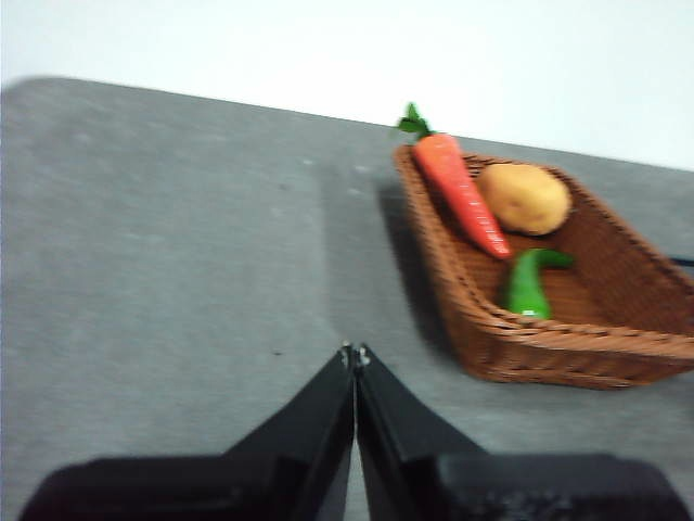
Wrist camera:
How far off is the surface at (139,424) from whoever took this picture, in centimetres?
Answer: 24.1 centimetres
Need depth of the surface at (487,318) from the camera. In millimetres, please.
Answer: 264 millimetres
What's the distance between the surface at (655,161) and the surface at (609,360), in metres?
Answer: 0.704 metres
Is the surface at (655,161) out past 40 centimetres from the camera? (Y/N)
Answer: Y
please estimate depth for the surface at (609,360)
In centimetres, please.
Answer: 29.1 centimetres
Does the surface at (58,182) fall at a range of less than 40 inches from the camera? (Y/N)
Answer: Y
